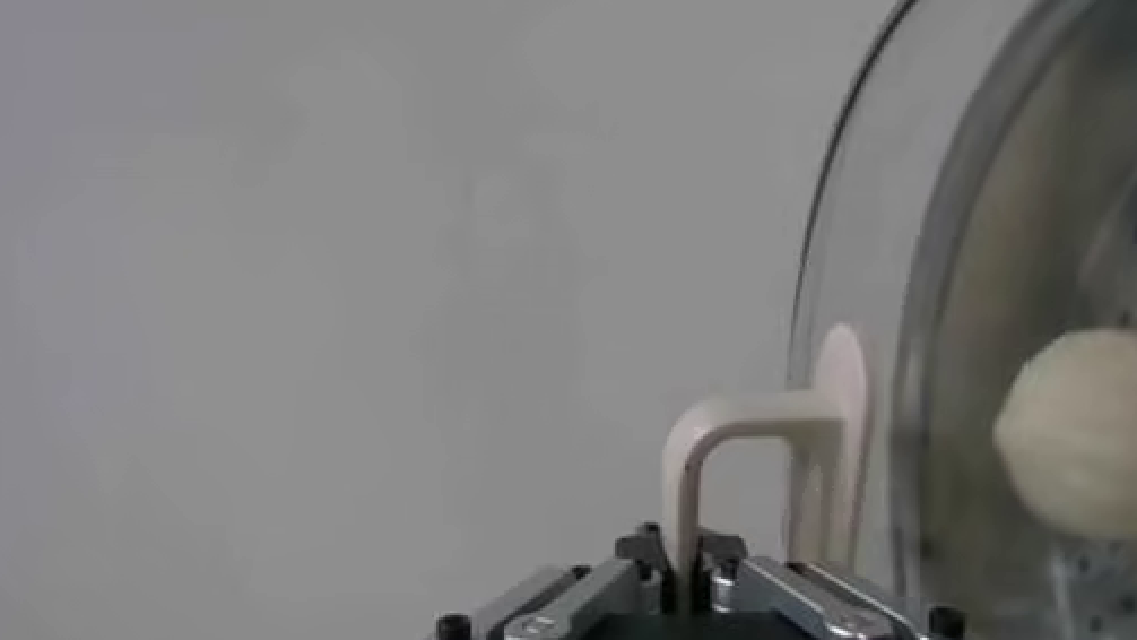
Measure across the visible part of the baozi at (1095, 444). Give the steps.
Real span ≈ 7.3 cm
Opposite edges: (1078, 534), (1118, 332)
Span in the image = sqrt((1118 - 1078)^2 + (534 - 332)^2) = 206 px
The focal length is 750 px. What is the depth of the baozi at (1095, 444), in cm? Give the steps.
Distance from the camera = focal length * real span / span in the image = 750 * 7.3 / 206 = 26.6 cm
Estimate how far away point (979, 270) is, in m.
0.304
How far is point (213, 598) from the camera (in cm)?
51.8
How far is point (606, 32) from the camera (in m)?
0.476
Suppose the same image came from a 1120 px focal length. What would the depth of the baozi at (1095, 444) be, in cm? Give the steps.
Distance from the camera = focal length * real span / span in the image = 1120 * 7.3 / 206 = 39.7 cm
